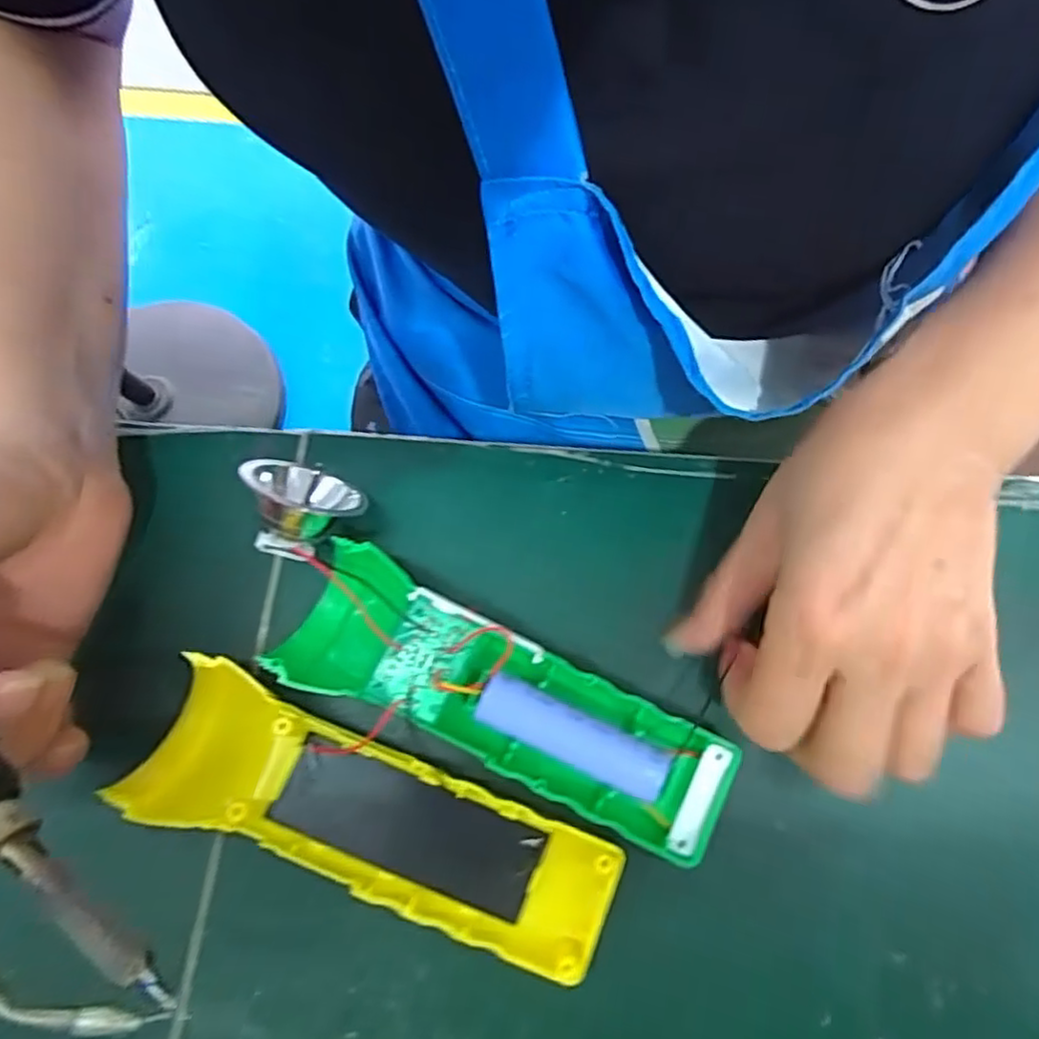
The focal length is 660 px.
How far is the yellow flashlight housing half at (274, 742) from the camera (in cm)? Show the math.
Edges: (161, 741), (610, 910)
Physical size: about 16.0 cm
Size in the image = sqrt((610 - 161)^2 + (910 - 741)^2) = 480 px
Depth = focal length * physical size / size in the image = 660 * 16.0 / 480 = 22.0 cm
